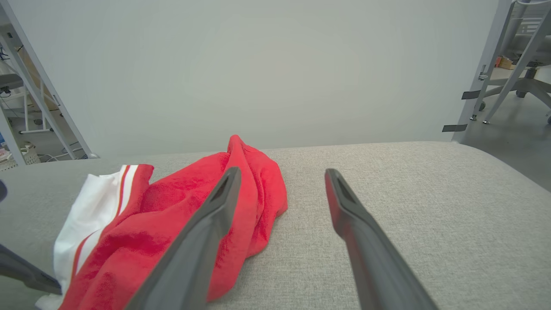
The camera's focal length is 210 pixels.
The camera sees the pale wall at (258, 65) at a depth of 21 inches.
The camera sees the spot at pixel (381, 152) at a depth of 14 inches.
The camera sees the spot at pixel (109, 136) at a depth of 27 inches.
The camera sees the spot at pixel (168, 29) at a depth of 20 inches.
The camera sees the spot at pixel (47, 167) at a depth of 16 inches.
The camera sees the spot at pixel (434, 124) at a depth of 22 inches.
